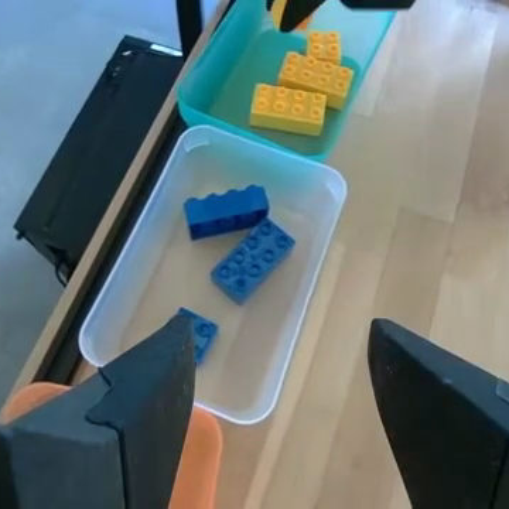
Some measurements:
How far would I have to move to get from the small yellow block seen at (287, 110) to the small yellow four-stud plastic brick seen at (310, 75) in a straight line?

I'd say 40 millimetres.

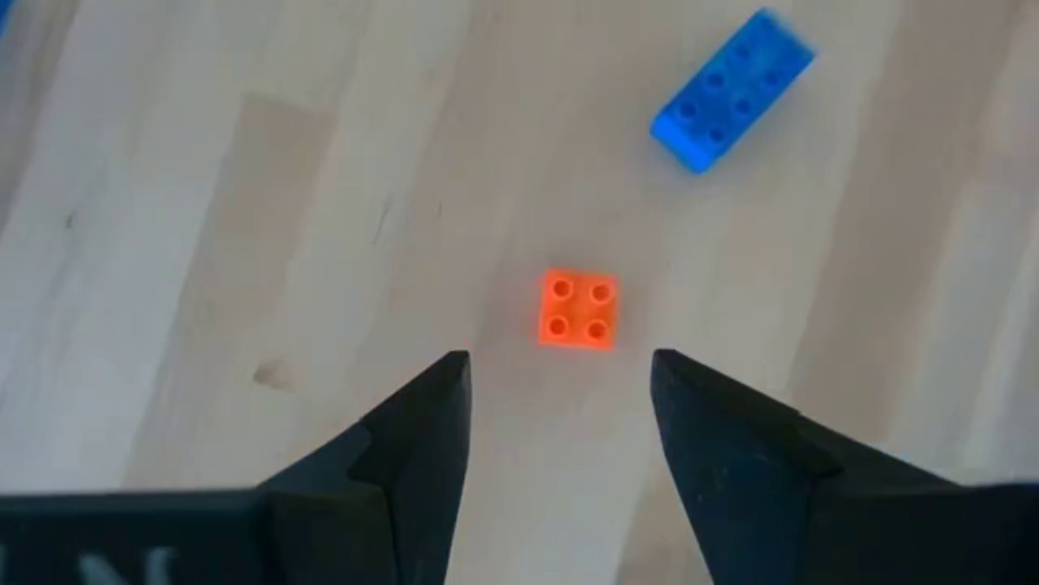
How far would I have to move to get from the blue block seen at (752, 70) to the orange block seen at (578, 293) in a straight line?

I'd say 119 millimetres.

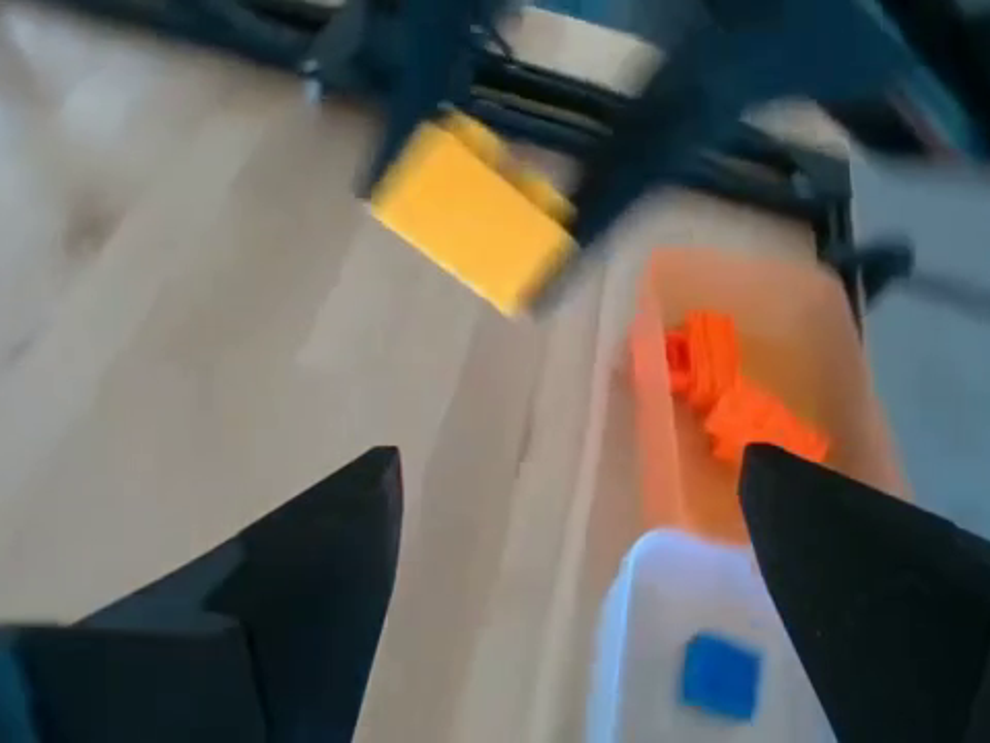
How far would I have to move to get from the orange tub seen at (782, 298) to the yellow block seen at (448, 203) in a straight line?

I'd say 375 millimetres.

